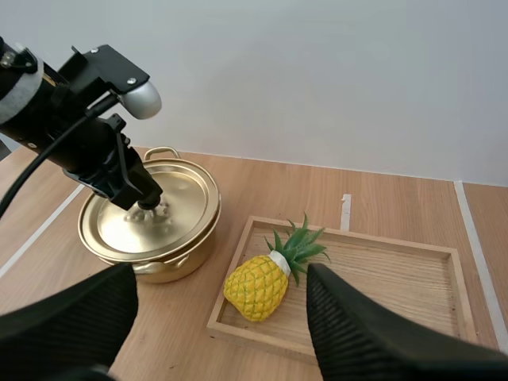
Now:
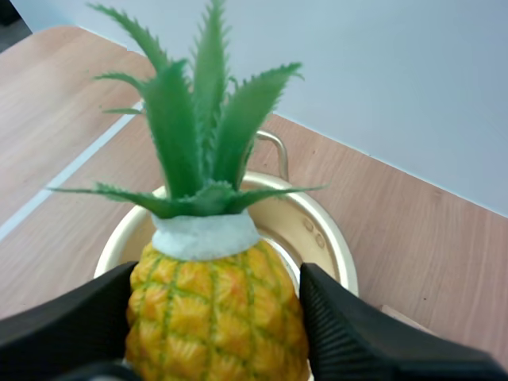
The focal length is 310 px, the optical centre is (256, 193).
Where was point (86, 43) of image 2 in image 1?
hidden
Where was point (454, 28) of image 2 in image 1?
[235, 80]
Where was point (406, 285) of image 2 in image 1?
[269, 211]
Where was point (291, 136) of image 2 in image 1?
[194, 160]
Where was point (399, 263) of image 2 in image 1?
[264, 202]
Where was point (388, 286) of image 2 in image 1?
[258, 214]
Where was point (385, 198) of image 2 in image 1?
[253, 175]
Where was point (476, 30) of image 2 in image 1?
[243, 79]
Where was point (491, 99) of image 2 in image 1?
[269, 106]
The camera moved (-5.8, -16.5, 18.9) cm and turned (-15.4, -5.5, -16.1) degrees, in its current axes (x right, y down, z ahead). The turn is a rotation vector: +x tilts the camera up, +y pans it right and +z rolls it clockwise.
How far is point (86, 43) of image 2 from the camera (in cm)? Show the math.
Same point in image 1: hidden, so can't triangulate
Estimated depth: about 42.3 cm
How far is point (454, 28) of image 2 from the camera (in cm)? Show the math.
Same point in image 1: (235, 80)
Lens distortion: small
Without the rotation = (235, 80) rotated by (15.4, 5.5, 16.1) degrees = (314, -24)
Shift in x = 314 - 454 = -140 px
Pixels from centre = 314 - 256 = 58 px
Depth = (focal length * move right - pixels from centre * move ahead) / shift = (310 * (-5.8) - 58 * 18.9) / (-140) = (-1798 - 1096.2) / (-140) = -2894.2 / (-140) = 20.7 cm
